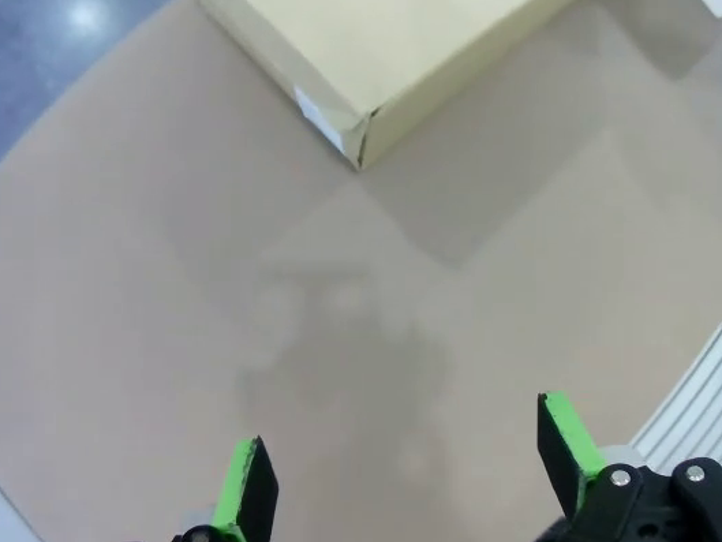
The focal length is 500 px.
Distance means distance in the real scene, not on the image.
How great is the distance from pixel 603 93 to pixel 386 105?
266 millimetres

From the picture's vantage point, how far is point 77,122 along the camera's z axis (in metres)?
0.390

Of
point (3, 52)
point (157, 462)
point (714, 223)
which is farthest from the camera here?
point (3, 52)

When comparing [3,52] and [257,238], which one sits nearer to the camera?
[257,238]

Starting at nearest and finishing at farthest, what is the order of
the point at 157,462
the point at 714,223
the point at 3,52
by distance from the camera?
1. the point at 157,462
2. the point at 714,223
3. the point at 3,52

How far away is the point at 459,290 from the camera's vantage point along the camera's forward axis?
400mm

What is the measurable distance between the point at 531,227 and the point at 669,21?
31.2 centimetres

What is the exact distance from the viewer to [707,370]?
1.784ft

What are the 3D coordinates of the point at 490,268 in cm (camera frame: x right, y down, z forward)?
(10.7, -0.2, 40.2)

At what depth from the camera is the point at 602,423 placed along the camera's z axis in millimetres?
401

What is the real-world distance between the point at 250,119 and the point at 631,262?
361mm

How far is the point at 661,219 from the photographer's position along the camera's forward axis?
1.355 feet

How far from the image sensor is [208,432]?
0.383m

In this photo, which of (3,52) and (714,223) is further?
(3,52)

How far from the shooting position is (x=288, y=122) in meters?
0.399

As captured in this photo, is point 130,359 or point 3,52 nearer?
point 130,359

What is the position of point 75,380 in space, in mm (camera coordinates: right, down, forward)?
(-250, 96, 379)

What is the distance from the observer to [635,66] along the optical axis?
0.420 metres

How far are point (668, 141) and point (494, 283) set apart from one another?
24.0 centimetres

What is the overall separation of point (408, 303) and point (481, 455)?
0.145 metres

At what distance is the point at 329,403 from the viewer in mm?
390

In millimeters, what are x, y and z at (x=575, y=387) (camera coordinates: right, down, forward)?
(188, 102, 401)

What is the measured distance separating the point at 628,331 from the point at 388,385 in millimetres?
225
